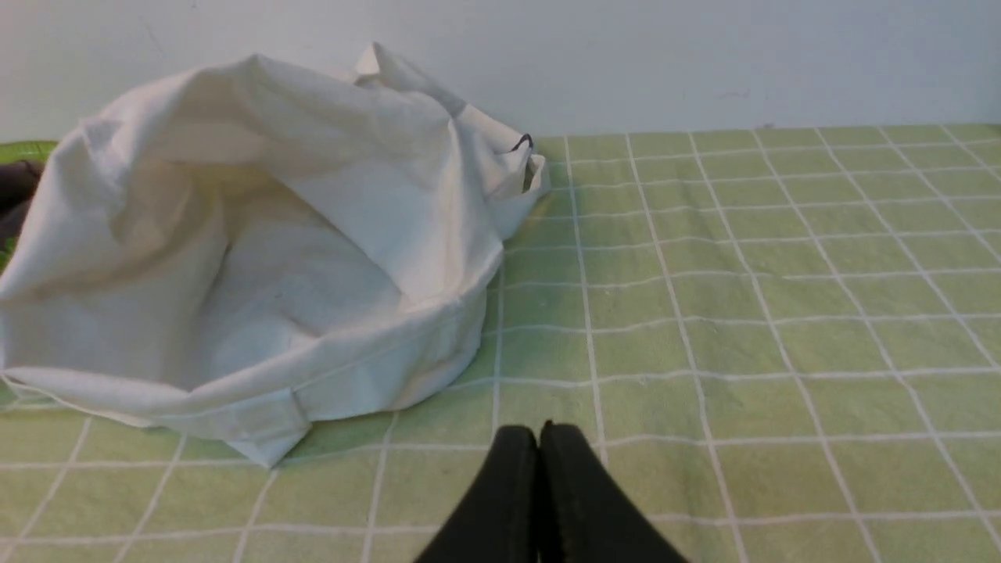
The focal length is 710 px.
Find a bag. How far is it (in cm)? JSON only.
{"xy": [279, 206], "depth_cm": 42.0}
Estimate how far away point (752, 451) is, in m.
0.31
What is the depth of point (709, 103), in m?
0.55
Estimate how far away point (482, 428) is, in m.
0.33
